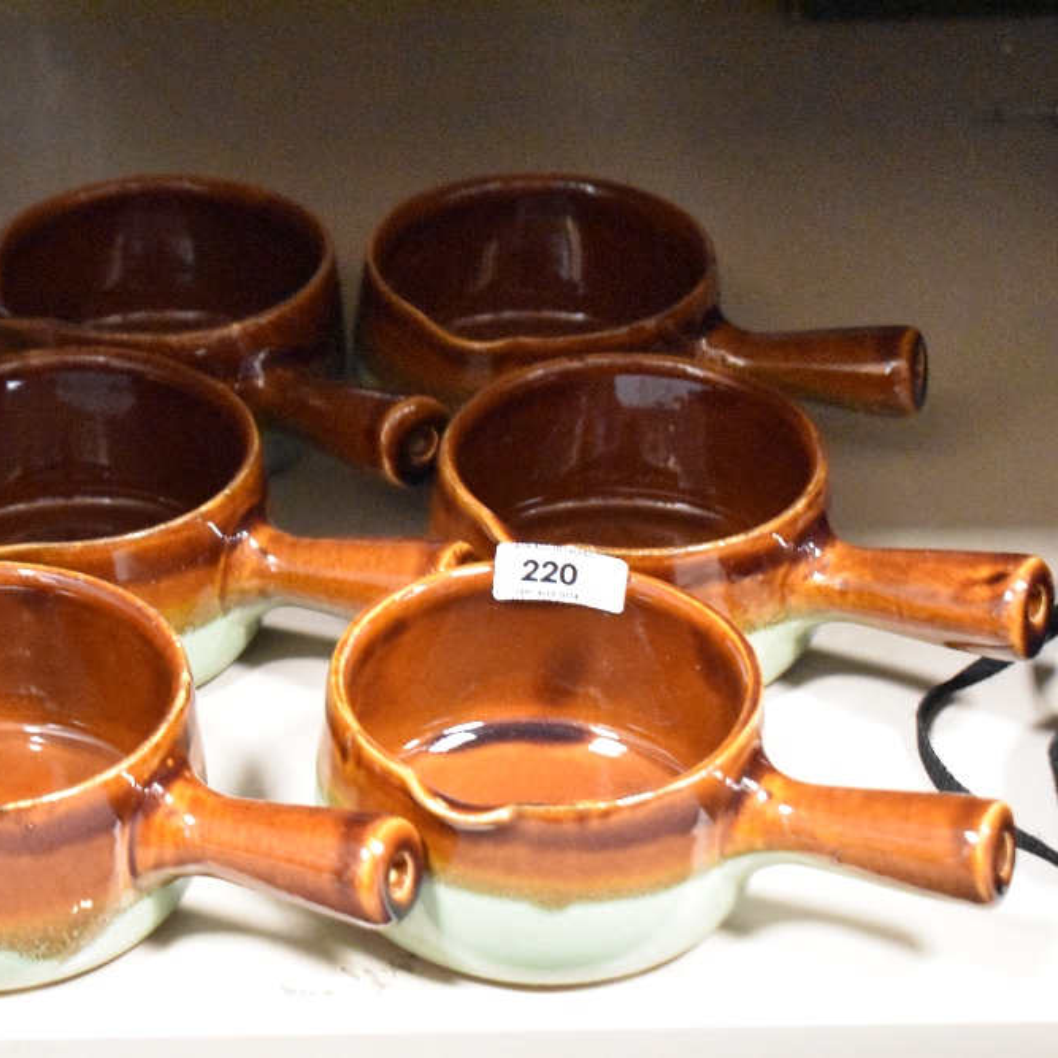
How far does the camera sit from the bowl handle at (877, 831)?

The depth is 0.880 m.

I want the one farther from the camera, pixel (452, 235) or pixel (977, 825).

Pixel (452, 235) is the more distant one.

Less than 2 m from the camera: is that where the cylindrical pottery handle at (279, 849) is?

yes

Distance of the cylindrical pottery handle at (279, 849) relative to the bowl handle at (877, 831)?

Roughly 0.165 m.

Find the distance between pixel (977, 825) and pixel (452, 235).

Around 0.432 m.

camera to pixel (99, 663) distance pls

Approximately 0.994 m.

